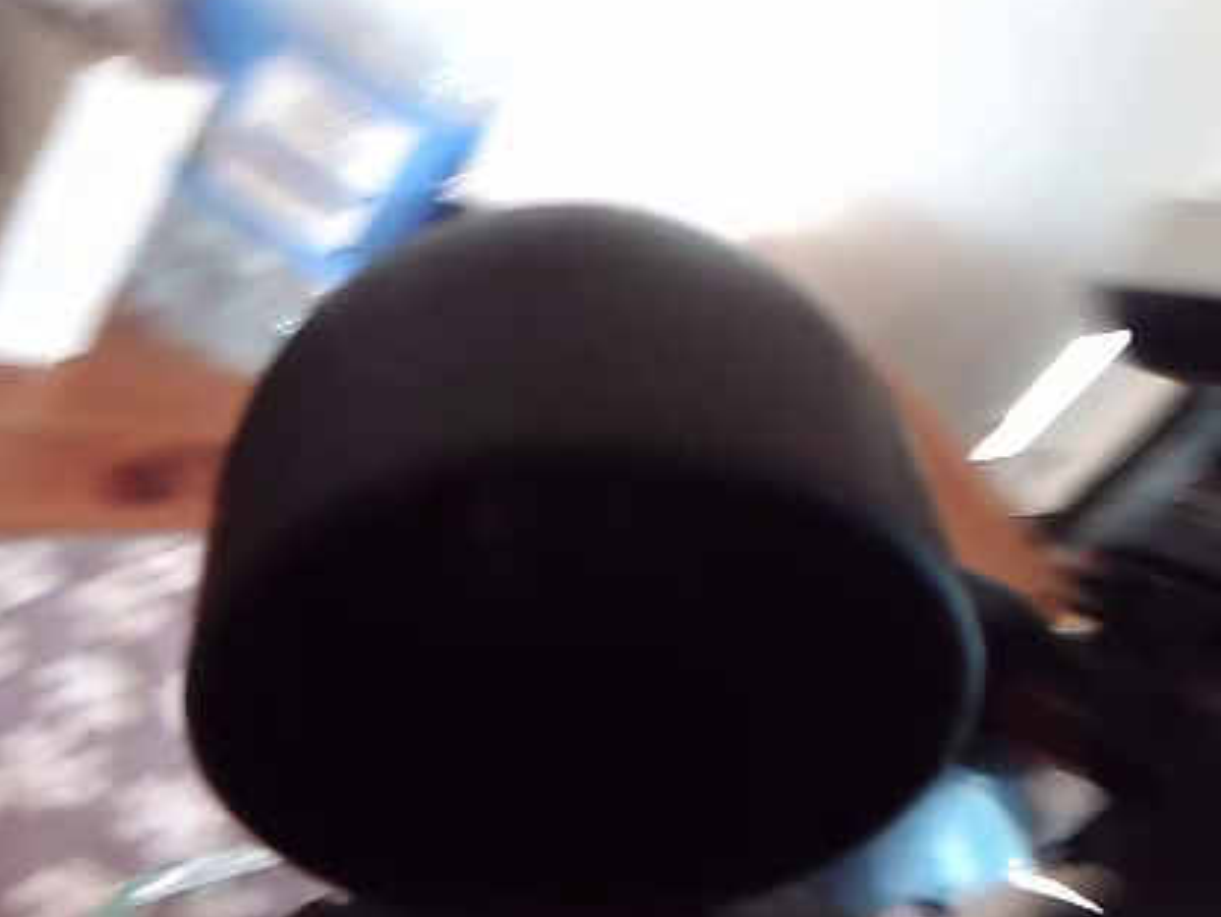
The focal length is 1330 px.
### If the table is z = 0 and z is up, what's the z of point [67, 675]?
Its height is 0.0cm.

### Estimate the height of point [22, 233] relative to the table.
Its height is 9.2cm.

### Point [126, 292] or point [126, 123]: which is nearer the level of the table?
Point [126, 292] is lower.

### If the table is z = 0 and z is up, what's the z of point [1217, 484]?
Its height is 29.4cm.

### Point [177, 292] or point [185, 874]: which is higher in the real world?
It's point [177, 292].

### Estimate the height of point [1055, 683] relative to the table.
Its height is 25.4cm.

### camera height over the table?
It's 31.5cm up.

